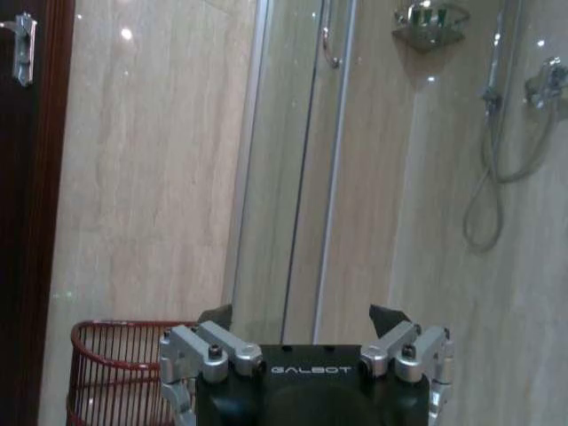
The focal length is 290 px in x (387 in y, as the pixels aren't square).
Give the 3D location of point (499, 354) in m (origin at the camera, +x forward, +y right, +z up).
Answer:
(0.990, 0.722, -0.359)

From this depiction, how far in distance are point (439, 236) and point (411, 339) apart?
1198 millimetres

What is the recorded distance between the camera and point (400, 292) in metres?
1.327

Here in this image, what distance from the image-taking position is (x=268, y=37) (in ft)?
3.284

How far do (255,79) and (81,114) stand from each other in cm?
52.2

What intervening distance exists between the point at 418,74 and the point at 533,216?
0.701 metres

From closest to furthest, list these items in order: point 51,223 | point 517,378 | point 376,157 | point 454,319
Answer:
1. point 51,223
2. point 517,378
3. point 454,319
4. point 376,157

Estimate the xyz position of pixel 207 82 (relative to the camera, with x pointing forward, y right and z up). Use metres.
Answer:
(0.949, -0.267, 0.326)

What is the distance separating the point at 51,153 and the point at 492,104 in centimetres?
144.3

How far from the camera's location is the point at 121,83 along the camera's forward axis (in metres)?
0.837

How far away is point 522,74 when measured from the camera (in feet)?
3.436

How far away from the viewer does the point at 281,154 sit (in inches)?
42.61

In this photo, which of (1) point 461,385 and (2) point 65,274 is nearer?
(2) point 65,274

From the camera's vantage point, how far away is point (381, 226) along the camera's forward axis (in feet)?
4.461

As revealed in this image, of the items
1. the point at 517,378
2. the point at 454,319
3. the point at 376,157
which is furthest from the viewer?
the point at 376,157

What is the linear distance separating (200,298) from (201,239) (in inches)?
6.10

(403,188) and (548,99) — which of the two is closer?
(548,99)

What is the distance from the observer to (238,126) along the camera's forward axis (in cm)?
100.7

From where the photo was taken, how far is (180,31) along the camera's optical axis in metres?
0.899

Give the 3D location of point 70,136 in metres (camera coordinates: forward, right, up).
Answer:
(0.792, -0.601, 0.163)

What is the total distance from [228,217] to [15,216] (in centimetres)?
60.2

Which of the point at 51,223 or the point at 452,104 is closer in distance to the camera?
the point at 51,223

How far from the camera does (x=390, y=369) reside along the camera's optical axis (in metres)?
0.140
